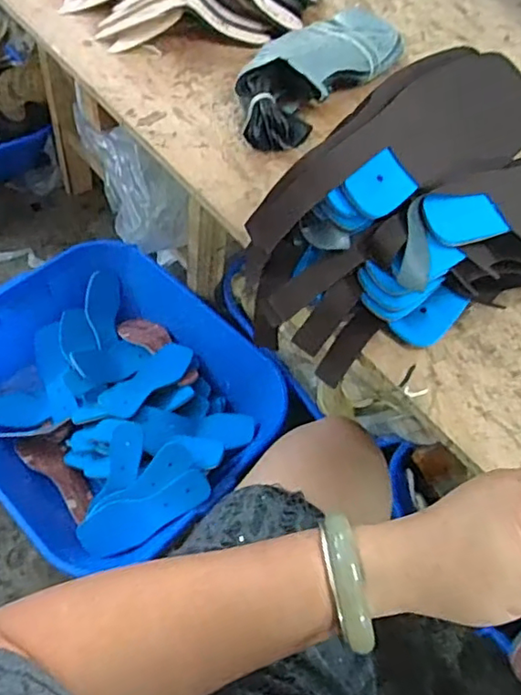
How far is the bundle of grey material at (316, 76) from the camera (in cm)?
71.8
